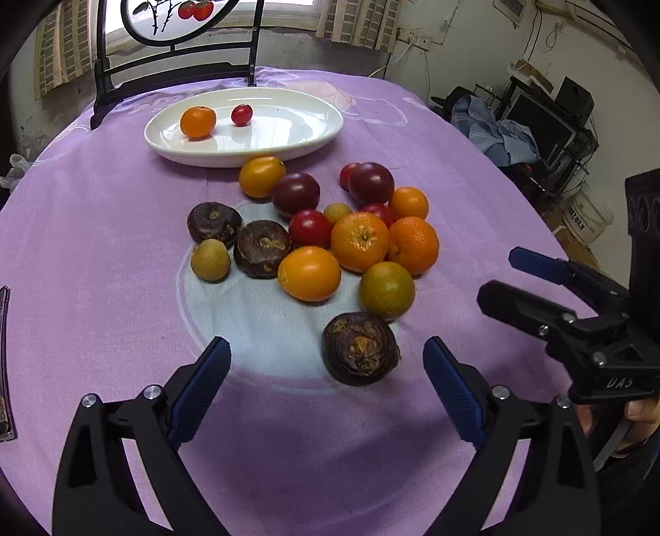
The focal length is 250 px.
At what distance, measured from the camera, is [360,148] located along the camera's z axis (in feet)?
1.026

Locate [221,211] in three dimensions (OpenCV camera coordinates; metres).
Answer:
(-0.081, -0.046, 0.180)

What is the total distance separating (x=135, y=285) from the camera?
0.482 feet

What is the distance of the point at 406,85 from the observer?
1.018 meters

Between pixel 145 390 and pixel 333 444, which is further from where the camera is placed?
pixel 333 444

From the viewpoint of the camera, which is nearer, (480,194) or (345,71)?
(480,194)

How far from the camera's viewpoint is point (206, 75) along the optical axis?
36.4cm

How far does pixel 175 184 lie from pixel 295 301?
0.571 feet

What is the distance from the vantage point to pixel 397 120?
0.397m

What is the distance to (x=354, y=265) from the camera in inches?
6.94

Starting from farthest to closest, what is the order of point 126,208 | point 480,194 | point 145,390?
point 480,194 > point 126,208 > point 145,390

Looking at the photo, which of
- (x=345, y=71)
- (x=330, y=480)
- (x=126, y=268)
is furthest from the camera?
(x=345, y=71)

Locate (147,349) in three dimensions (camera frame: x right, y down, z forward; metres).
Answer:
(-0.113, 0.049, 0.126)

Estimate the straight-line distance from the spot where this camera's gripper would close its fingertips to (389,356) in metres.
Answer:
0.038

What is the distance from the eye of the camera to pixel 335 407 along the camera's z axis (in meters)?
0.131

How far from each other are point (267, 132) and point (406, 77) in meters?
1.178

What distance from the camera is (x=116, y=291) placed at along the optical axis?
0.140 meters

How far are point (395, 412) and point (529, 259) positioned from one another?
15.8 cm

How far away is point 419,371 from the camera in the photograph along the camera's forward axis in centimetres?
15.3

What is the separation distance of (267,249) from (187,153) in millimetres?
126

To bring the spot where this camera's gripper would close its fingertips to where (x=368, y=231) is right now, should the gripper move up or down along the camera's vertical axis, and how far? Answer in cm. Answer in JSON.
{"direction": "up", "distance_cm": 6.3}

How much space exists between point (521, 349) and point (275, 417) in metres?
0.215

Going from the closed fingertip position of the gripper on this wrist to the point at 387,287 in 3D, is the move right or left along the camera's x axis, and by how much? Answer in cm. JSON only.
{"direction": "right", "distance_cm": 3.8}

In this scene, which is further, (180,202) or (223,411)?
(180,202)

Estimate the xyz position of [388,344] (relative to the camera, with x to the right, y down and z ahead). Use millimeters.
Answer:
(36, 42, 137)

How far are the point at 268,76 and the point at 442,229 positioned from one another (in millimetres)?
534

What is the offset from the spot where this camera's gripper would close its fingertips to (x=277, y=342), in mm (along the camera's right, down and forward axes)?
(-29, 8, 18)
